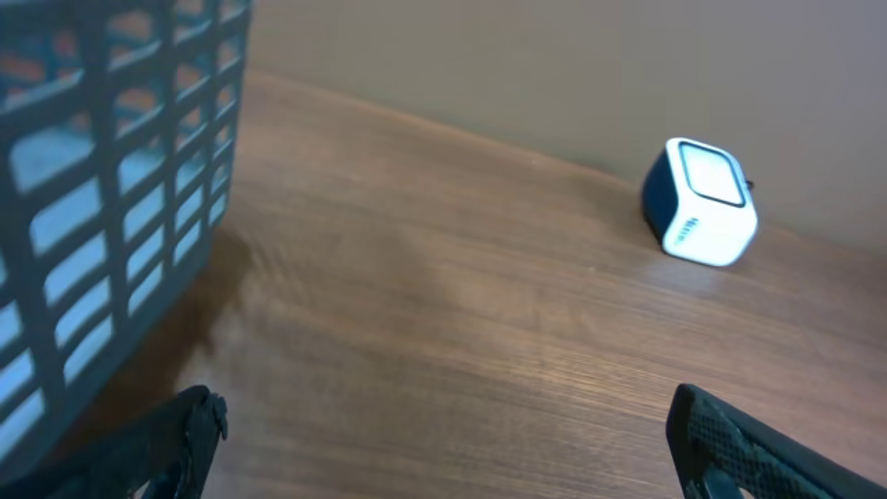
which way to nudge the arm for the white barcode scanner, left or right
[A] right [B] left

A

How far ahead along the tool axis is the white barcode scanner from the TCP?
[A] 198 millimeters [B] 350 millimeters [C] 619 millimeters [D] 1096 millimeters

B

